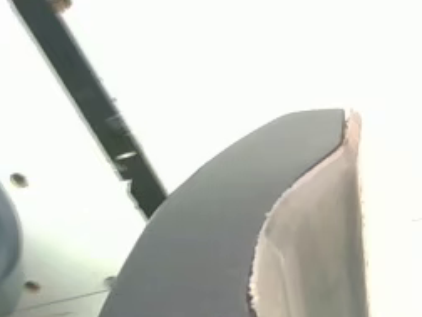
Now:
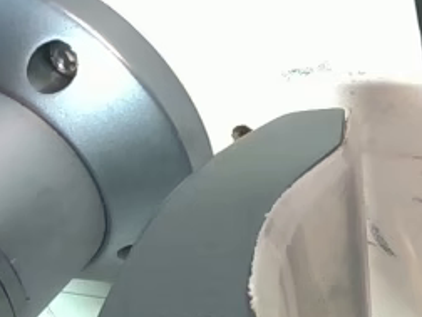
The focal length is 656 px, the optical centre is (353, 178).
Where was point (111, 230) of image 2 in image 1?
out of view
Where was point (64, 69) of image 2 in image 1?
out of view
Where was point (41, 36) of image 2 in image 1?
out of view
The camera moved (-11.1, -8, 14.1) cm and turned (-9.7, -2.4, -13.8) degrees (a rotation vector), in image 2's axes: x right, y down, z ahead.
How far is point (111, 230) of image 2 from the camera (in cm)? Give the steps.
Same point in image 1: out of view, so can't triangulate
Estimated depth ≈ 18.7 cm
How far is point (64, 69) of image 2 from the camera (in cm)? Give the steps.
Same point in image 1: out of view, so can't triangulate
Estimated depth ≈ 16.7 cm
